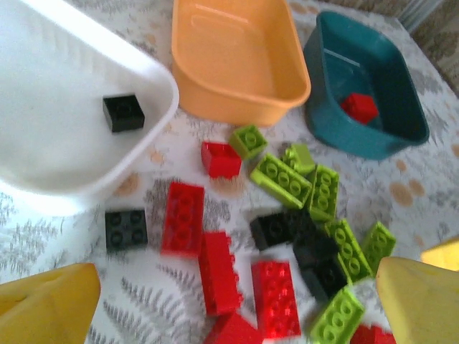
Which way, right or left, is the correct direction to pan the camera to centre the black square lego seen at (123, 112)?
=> Left.
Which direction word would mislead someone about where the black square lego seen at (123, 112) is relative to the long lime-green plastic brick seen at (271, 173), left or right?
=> Right.
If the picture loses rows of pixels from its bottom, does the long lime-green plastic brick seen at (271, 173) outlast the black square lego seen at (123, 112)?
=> No.
